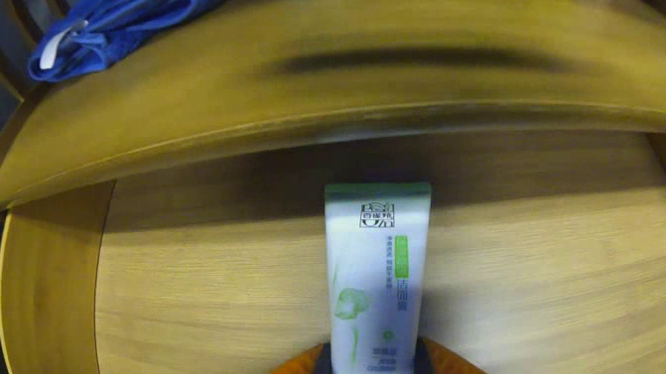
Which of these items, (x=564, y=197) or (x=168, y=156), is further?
(x=564, y=197)

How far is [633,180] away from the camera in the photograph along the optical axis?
0.555ft

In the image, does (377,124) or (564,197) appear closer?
(377,124)

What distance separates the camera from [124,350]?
0.592 feet

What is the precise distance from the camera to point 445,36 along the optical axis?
0.379 ft

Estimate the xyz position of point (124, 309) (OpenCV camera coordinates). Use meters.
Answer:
(-0.165, 0.099, 0.196)

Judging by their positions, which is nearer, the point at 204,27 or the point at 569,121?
the point at 569,121

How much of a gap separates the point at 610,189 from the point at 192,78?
27.0cm

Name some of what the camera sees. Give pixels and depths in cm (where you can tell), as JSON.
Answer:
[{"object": "white-and-green soft plastic tube", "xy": [375, 289]}, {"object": "open wooden drawer", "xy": [206, 289], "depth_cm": 19.0}]

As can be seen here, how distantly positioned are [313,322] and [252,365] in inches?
2.01

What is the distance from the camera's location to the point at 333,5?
14.5 cm

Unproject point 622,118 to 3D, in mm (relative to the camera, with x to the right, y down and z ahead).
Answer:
(107, -35, 84)

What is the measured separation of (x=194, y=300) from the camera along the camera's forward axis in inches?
7.41

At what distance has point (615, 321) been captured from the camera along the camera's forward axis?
12.8 cm

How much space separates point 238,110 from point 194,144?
0.070ft

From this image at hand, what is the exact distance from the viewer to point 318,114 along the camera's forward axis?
0.10m

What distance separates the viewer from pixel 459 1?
0.434 feet

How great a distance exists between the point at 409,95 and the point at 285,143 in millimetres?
45
